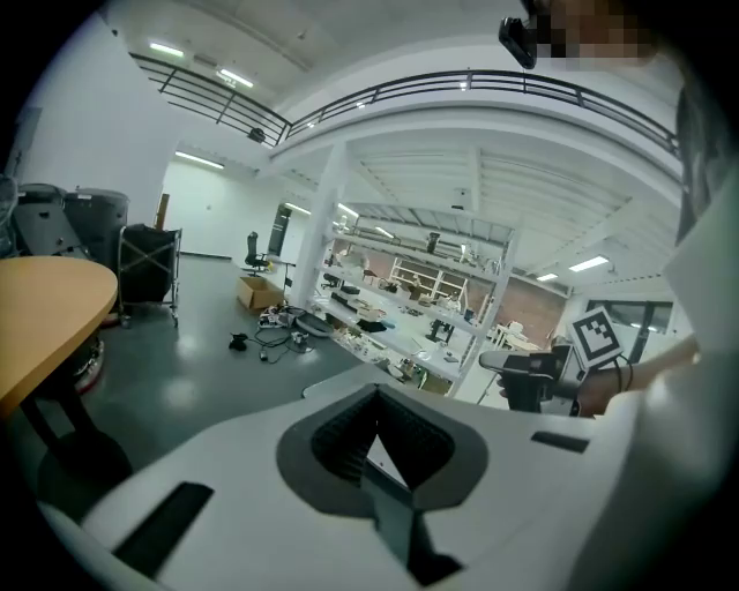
How far does the surface at (267, 162) lie from the point of view of this shot, in m?
Answer:
The camera is 2.97 m from the surface at (267, 162).
how far apart the surface at (267, 162) and the surface at (314, 336)
(Unit: m)
Answer:
The distance is about 4.03 m.
Give the depth of the surface at (311, 184) relative to the camera. (Unit: m)
Answer:
3.86 m, roughly.
Which has the larger distance to the camera, the surface at (314, 336) or the surface at (471, 208)?
Answer:
The surface at (471, 208) is more distant.
Estimate the distance that separates the surface at (425, 141) and the surface at (311, 184). (Unit: m)
Answer:
The distance is about 3.49 m.
